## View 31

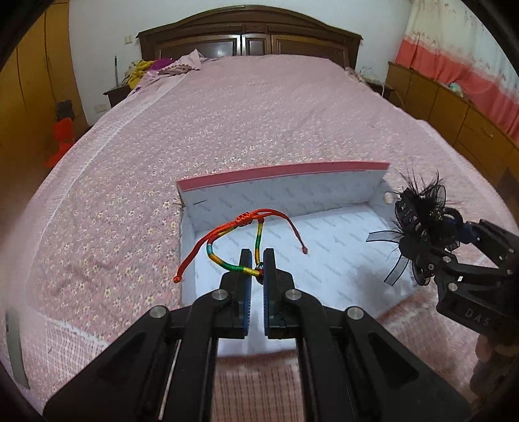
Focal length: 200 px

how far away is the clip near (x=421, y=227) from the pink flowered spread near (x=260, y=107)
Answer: 54.9 cm
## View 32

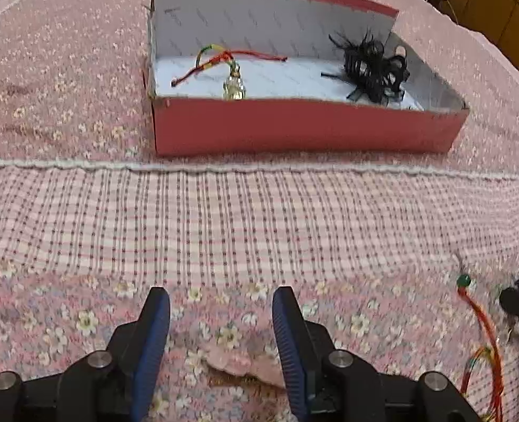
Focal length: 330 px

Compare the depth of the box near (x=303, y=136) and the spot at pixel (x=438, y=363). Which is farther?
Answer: the box near (x=303, y=136)
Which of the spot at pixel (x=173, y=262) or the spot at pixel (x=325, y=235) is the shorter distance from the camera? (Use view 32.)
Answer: the spot at pixel (x=173, y=262)
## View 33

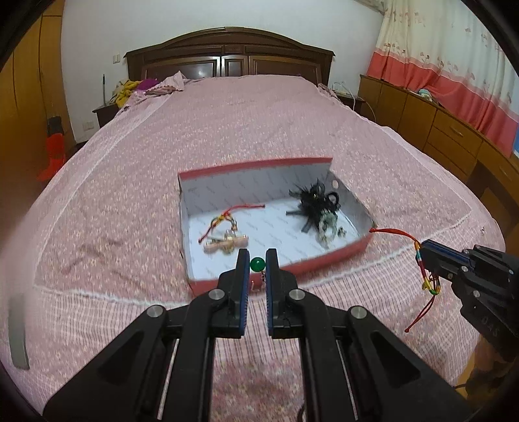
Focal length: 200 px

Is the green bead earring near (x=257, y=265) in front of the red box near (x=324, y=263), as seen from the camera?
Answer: yep
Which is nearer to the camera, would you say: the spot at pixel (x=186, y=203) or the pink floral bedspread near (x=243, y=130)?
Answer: the spot at pixel (x=186, y=203)
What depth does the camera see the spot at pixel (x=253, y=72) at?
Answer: 153.9 cm
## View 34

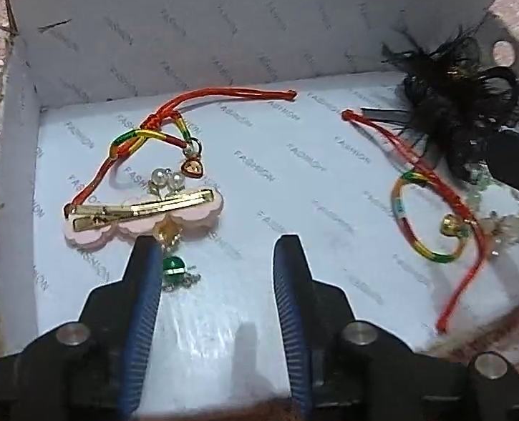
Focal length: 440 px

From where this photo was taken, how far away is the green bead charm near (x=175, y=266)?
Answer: 17.1 cm
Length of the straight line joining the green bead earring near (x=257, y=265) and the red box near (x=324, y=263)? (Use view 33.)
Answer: 16.7 cm
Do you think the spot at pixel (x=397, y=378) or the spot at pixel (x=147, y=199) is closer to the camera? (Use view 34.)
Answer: the spot at pixel (x=397, y=378)
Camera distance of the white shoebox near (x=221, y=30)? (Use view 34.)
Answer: 20.3 cm
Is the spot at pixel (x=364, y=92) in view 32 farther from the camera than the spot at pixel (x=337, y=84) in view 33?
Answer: nope
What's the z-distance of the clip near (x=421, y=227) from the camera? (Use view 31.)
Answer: 11.6 cm
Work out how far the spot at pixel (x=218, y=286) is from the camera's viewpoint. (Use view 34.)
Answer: 17.4 cm
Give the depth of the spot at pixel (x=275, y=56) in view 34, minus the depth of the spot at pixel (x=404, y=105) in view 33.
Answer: -113.1 cm
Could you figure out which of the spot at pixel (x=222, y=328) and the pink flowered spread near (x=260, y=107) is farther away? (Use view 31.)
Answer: the pink flowered spread near (x=260, y=107)
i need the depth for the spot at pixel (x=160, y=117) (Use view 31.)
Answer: 54.2 cm
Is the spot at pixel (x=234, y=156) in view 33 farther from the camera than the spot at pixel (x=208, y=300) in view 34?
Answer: yep
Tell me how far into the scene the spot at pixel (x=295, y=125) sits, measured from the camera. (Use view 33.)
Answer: 69.3 cm
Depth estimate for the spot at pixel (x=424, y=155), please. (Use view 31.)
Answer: 40.1 cm
